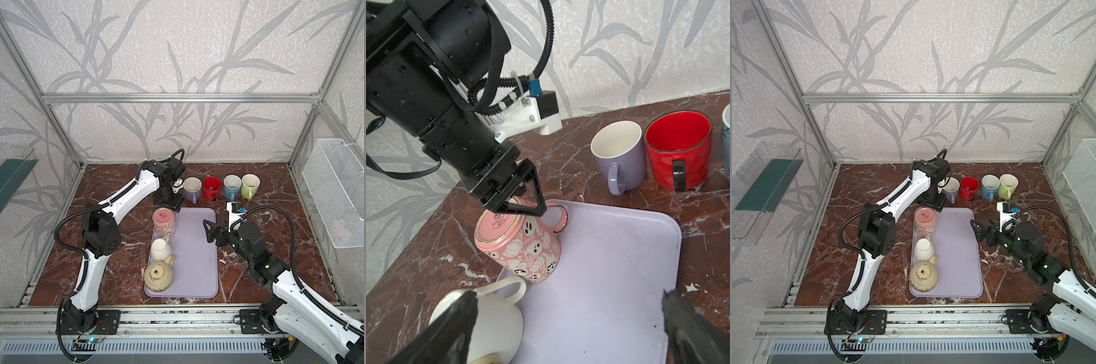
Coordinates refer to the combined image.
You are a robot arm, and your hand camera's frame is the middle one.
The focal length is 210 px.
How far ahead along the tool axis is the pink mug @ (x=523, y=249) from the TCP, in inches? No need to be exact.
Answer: 6 inches
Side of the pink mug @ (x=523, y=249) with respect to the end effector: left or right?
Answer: left
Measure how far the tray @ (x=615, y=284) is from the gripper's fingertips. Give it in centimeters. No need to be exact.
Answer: 21 centimeters
